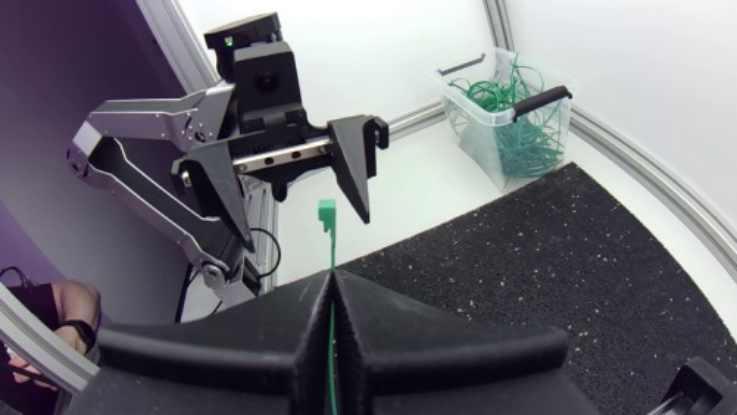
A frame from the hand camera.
From the lens, the point at x=149, y=246 is about 161.7 cm away.
From the lens, the point at x=458, y=275 is about 46.1 cm away.
From the lens, the point at x=402, y=37 is about 72.2 cm away.
From the lens, the point at x=156, y=252 is about 166.8 cm away.
From the lens, the point at x=172, y=171 is about 20.4 cm away.
